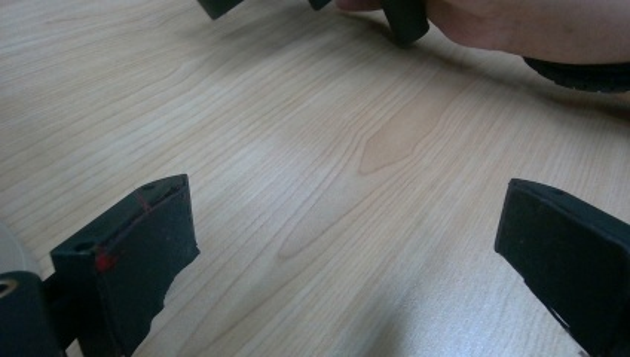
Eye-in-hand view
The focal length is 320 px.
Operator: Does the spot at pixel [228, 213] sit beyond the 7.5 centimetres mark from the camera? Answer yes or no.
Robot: yes
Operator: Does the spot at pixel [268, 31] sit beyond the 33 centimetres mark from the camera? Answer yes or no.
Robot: no
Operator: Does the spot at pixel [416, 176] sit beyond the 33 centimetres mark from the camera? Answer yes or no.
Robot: no
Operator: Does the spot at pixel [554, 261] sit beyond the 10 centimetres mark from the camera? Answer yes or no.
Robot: no
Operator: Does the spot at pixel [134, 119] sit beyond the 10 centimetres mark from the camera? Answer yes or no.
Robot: yes
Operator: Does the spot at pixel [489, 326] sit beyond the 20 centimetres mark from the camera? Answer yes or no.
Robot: no
